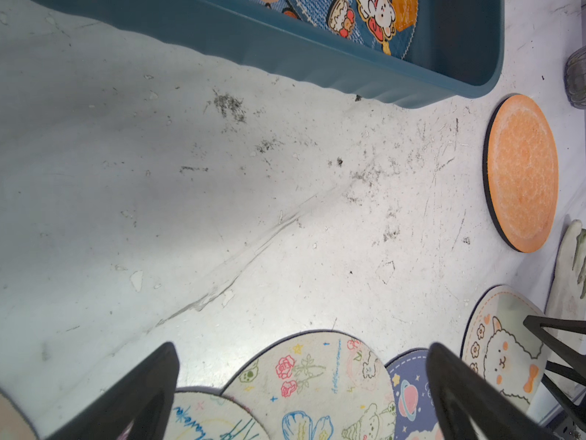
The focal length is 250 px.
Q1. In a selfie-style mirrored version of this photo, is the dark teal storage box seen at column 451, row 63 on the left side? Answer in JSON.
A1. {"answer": "yes"}

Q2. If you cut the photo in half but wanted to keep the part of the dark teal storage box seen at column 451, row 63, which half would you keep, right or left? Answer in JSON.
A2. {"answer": "right"}

